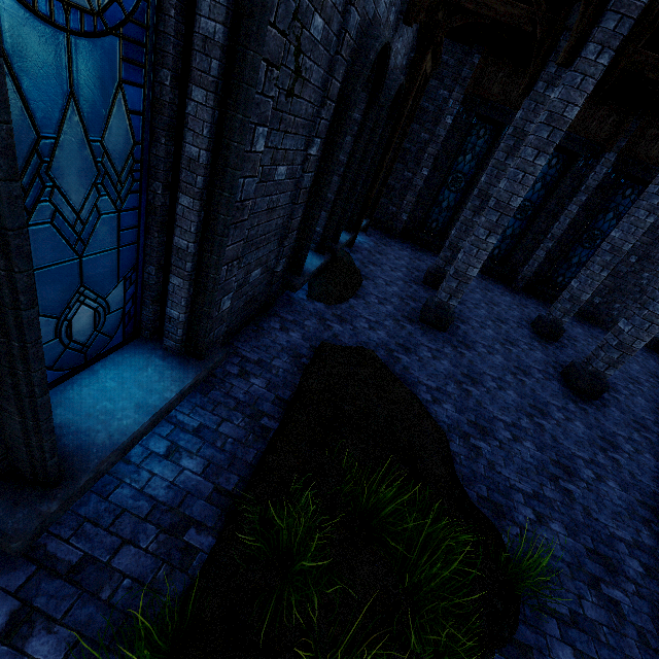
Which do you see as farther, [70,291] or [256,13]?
[70,291]

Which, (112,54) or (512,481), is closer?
(112,54)

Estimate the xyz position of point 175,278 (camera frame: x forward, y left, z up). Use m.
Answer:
(3.22, 1.50, 0.50)

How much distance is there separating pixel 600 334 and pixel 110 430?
670 inches

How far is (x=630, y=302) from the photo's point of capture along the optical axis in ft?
45.7

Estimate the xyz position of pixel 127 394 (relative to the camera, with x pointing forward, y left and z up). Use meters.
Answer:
(3.08, 1.89, -0.61)

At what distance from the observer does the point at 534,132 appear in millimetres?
6277

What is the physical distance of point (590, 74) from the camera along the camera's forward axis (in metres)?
5.68

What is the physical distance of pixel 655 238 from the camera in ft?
41.9

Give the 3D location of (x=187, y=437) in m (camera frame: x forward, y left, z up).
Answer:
(3.66, 1.57, -1.19)

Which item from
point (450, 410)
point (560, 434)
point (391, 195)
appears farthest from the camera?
point (391, 195)

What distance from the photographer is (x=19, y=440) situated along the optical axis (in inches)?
80.0

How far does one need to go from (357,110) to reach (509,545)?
24.6 ft

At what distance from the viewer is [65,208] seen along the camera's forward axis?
88.0 inches

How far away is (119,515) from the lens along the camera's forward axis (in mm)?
2850

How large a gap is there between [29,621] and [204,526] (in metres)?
1.19

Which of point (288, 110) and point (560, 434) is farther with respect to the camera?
point (560, 434)

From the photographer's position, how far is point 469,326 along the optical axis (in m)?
9.25

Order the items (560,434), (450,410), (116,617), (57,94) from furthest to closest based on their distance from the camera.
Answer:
(560,434) → (450,410) → (116,617) → (57,94)

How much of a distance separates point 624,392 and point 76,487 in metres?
12.2

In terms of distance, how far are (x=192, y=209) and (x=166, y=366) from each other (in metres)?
1.68

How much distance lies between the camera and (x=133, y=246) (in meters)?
2.97

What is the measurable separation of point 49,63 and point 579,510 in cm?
726
